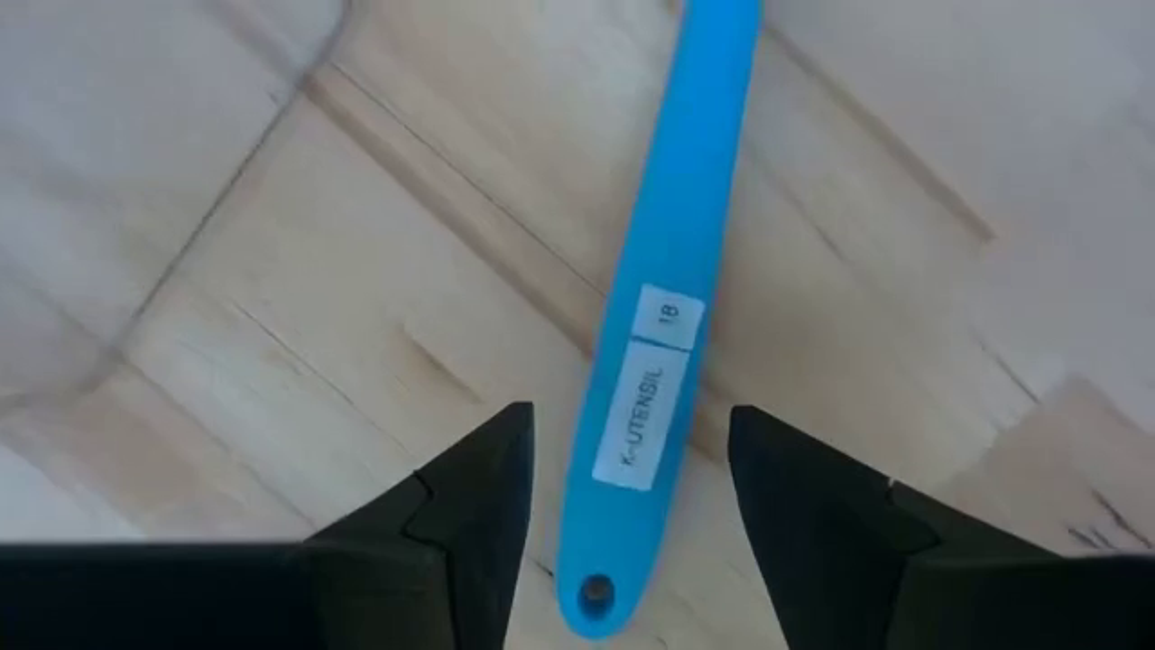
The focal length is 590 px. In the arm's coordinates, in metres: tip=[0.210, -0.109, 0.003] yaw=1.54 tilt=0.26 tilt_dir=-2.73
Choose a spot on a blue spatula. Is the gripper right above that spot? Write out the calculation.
Blue spatula: pixel (666, 271)
Spot straight below the gripper: (636, 416)
Gap right in the picture ≈ 0.006 m
Gap up in the picture ≈ 0.028 m
Picture right, in the arm's axes = (cos(yaw), sin(yaw)) = (cos(1.54), sin(1.54)) = (0.031, 1.000)
Picture up, in the arm's axes = (-sin(yaw), cos(yaw)) = (-1.000, 0.031)
Move = gap right × picture right + gap up × picture up = 0.006 × (0.031, 1.000) + 0.028 × (-1.000, 0.031) = (-0.028, 0.007) m
Goal = tip + move = (0.210, -0.109) + (-0.028, 0.007) = (0.182, -0.102) m
Length of the move = √((-0.028)² + 0.007²) = 0.029 m
Lined up (within 0.02 m)? 0.029 ≥ 0.02, so no
